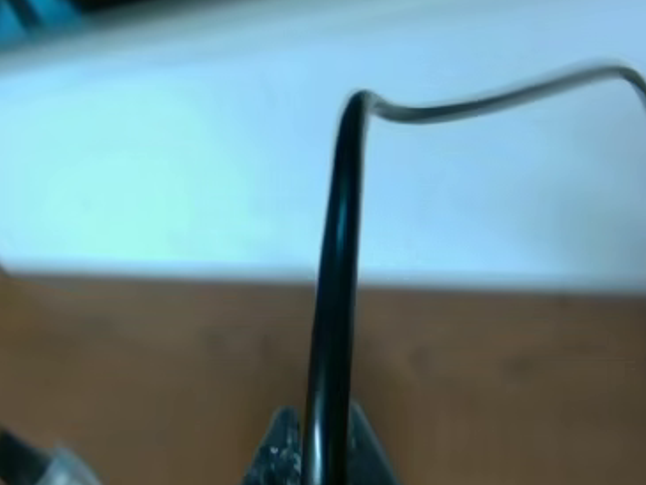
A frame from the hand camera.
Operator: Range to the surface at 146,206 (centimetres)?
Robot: 76.5
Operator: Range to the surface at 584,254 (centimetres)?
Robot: 60.5
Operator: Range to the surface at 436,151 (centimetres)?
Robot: 55.8
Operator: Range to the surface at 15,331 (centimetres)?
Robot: 91.4
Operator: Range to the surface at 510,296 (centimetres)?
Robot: 67.4
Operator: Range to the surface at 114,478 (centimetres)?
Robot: 67.7
